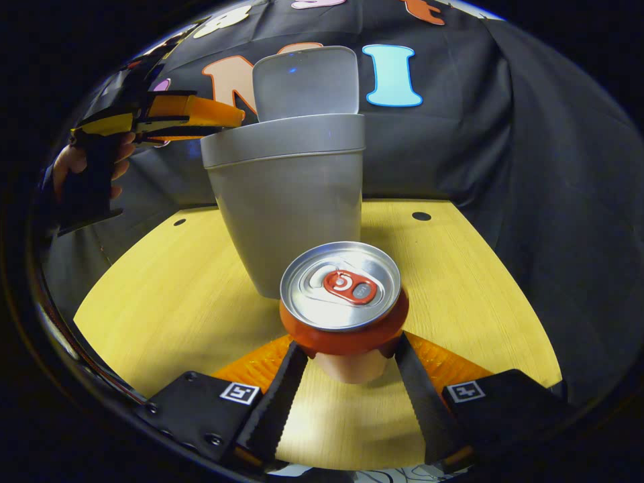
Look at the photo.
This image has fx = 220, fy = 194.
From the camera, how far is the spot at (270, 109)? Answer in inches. Roughly 12.4 inches.
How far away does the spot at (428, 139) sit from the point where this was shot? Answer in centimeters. Roughly 48.4 centimeters.
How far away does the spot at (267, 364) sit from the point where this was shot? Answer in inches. Roughly 3.9 inches.
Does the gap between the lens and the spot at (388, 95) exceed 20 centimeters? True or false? True.
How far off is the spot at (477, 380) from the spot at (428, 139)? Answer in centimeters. Roughly 62.6 centimeters.
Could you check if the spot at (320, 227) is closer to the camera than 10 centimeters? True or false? False.
